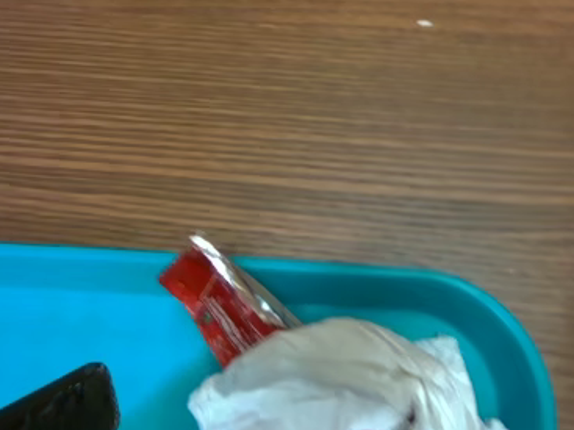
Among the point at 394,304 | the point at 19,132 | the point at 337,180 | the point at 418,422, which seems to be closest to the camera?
the point at 418,422

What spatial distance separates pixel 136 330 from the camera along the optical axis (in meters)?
0.201

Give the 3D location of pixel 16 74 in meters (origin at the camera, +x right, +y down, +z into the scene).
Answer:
(-0.121, -0.064, 0.246)

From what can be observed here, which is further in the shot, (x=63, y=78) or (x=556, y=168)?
(x=63, y=78)

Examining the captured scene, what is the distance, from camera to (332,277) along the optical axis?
7.28 inches

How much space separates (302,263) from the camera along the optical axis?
18.5 centimetres

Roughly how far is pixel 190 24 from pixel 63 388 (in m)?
0.197

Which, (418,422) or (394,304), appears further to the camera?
(394,304)

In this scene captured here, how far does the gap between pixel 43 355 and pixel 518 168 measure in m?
0.202

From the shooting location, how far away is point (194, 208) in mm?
216

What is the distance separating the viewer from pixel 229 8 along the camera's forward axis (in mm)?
245

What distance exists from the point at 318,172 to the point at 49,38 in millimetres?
143

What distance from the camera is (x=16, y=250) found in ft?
0.665

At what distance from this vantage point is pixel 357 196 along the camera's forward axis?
210 millimetres

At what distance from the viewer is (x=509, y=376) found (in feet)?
0.565

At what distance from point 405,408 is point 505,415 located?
4.9cm

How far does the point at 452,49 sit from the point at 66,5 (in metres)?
0.185

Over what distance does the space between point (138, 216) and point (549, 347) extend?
0.562 feet

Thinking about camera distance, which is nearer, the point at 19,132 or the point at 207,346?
the point at 207,346

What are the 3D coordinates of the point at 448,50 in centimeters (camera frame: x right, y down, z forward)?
(7.5, -7.6, 22.7)

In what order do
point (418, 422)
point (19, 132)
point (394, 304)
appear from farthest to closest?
point (19, 132) > point (394, 304) > point (418, 422)

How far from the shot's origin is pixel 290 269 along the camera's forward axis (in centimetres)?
18.5

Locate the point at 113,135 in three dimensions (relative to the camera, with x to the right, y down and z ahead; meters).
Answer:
(-0.074, -0.035, 0.230)
